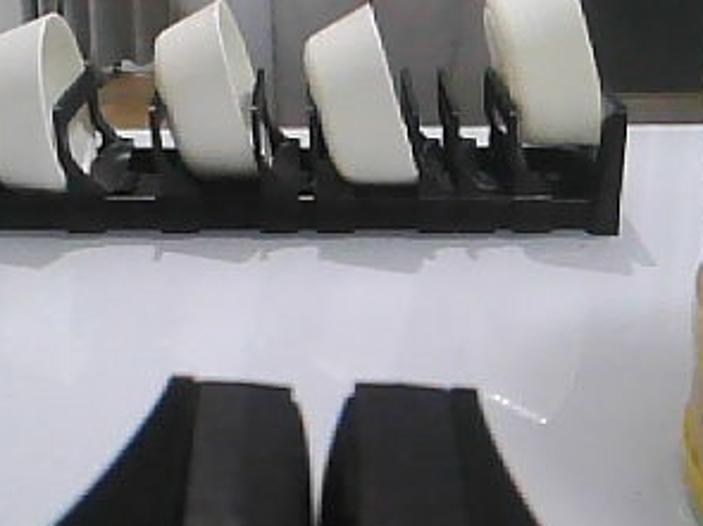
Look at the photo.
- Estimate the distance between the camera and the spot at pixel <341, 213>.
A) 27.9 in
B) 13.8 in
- A
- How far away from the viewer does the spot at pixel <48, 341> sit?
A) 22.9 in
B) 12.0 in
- A
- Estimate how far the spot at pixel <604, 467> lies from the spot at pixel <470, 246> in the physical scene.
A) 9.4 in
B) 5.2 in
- A
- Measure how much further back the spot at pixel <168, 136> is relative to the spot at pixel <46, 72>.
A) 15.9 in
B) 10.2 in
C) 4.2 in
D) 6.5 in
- C
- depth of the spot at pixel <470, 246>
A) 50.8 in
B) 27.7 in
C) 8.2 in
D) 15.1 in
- B
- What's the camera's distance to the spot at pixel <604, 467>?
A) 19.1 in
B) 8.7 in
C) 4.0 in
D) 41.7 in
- A
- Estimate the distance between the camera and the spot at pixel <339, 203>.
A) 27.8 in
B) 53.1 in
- A
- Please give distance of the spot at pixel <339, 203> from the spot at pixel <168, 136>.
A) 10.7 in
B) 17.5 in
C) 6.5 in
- C
